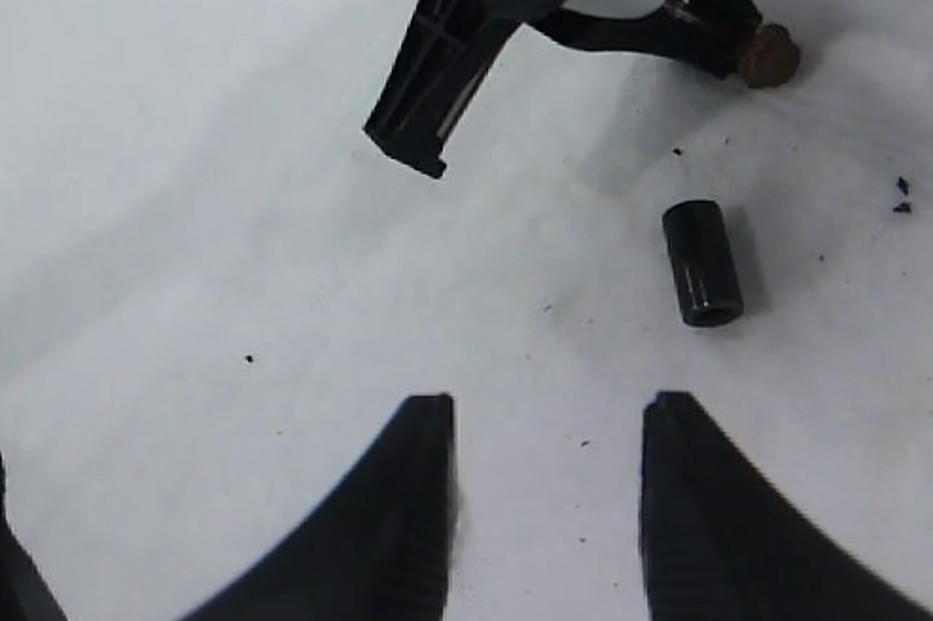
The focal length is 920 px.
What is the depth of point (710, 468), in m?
0.094
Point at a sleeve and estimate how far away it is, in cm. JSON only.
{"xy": [703, 266], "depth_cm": 26.2}
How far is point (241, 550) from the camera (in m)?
0.322
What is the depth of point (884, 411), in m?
0.236
